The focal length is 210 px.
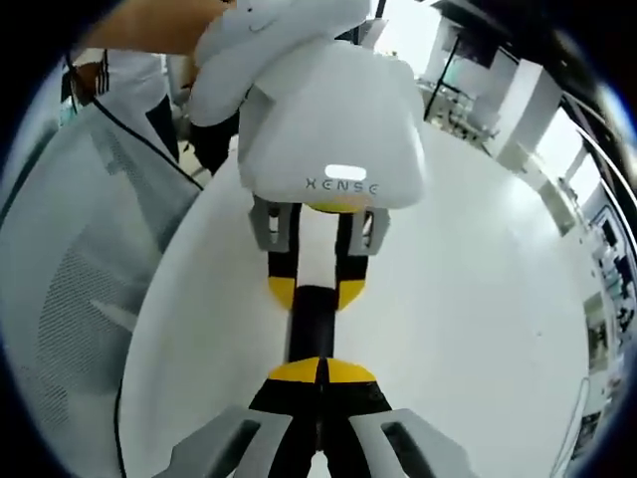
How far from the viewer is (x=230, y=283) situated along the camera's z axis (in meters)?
0.198

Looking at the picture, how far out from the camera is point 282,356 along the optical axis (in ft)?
0.559

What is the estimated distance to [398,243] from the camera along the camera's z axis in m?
0.252

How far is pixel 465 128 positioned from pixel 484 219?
2.645 metres

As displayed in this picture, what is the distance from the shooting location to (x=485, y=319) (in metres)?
0.209

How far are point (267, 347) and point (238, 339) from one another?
2.8cm

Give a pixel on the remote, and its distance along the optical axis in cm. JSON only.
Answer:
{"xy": [312, 319], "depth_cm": 17.5}

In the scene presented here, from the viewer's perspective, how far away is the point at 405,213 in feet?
0.926

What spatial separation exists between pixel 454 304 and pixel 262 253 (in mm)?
236

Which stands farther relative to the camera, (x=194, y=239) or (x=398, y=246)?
(x=398, y=246)

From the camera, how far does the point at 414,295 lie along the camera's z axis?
21.7cm

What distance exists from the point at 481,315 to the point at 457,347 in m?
0.067

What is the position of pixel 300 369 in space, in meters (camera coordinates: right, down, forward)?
(-0.009, 0.055, 0.089)

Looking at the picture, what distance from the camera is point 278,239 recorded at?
14.0cm

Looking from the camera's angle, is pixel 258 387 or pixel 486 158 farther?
pixel 486 158

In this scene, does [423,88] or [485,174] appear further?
[423,88]

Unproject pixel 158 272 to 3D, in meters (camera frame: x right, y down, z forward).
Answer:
(-0.186, 0.021, 0.190)

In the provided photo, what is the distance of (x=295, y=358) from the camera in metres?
0.159

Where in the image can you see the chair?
(71, 299)
